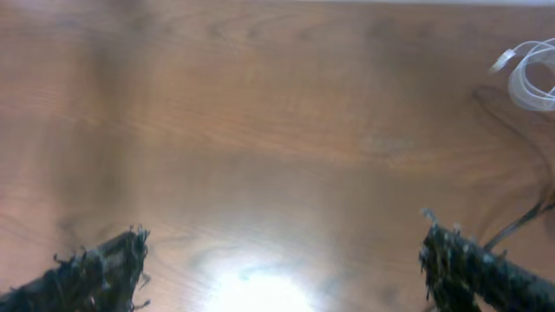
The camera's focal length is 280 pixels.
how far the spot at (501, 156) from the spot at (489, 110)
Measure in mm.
approx 80 mm
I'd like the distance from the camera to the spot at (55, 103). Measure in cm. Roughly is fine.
Roughly 66 cm from the viewpoint.
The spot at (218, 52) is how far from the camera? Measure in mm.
About 598 mm from the camera.
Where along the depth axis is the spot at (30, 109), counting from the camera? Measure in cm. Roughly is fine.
About 67 cm.
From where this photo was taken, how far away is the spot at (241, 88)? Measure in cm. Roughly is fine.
Depth: 57 cm.
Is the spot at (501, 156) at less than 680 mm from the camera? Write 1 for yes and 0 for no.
1
